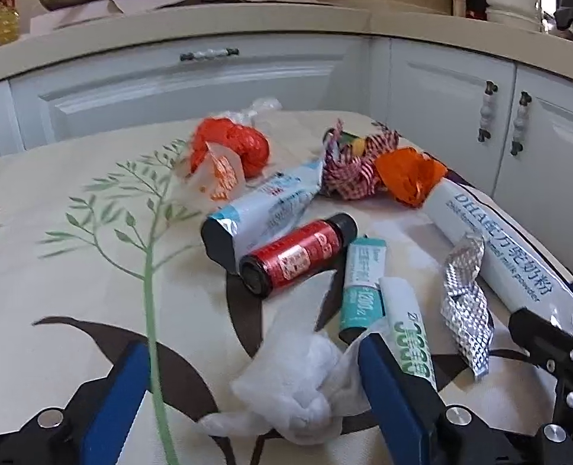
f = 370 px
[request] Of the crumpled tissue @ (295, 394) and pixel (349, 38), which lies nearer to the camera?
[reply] The crumpled tissue @ (295, 394).
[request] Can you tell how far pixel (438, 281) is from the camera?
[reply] About 18.5cm.
